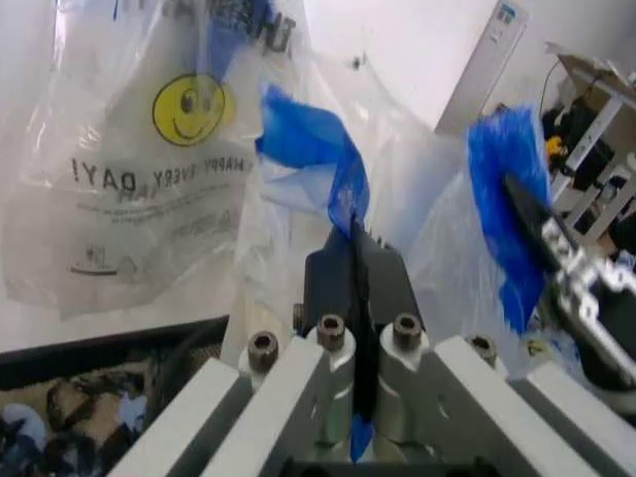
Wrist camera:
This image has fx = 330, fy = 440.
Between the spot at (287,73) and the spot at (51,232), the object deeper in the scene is the spot at (287,73).
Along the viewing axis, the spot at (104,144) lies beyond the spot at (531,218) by 0.053 meters.
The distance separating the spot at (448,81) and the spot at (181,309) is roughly 0.567 meters.
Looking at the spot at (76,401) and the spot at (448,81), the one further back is the spot at (448,81).
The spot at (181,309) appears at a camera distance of 0.518 meters.
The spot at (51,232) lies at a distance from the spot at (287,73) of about 0.271 meters.
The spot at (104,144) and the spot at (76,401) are 0.341 meters apart.
